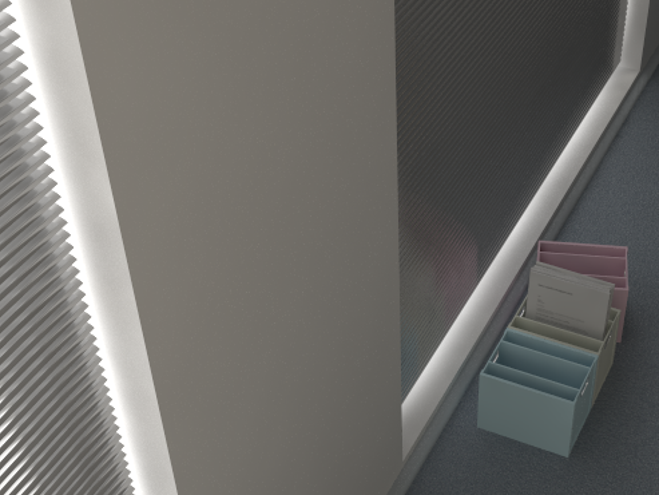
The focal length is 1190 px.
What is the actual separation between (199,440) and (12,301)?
501 millimetres

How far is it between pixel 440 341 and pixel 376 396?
597mm

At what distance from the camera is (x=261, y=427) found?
2057 millimetres

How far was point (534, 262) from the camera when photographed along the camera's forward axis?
346cm

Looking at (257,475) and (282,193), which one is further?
(257,475)

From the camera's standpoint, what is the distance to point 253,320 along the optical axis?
1.92 m

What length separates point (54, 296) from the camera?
5.00 ft

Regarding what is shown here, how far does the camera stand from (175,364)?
173cm

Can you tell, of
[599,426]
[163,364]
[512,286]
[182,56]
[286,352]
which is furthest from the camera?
[512,286]

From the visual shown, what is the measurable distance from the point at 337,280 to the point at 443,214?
731 millimetres

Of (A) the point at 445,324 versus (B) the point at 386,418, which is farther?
(A) the point at 445,324

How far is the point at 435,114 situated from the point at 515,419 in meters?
0.81

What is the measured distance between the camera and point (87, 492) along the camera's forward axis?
5.67ft

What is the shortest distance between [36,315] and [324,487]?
1.05 meters

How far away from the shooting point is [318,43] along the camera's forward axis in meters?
1.87

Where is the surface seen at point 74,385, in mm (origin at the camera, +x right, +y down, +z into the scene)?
(-344, 188, 1621)

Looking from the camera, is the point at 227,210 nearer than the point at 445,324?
Yes

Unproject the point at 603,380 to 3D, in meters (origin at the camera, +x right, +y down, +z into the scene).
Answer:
(0.73, 0.35, 3.10)

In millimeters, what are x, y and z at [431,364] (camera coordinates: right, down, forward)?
(269, 310, 3119)

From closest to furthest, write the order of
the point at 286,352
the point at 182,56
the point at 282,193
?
the point at 182,56 → the point at 282,193 → the point at 286,352

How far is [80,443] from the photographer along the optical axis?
5.49ft

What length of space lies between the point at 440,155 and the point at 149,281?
1260 millimetres

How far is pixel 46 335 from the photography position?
155 centimetres
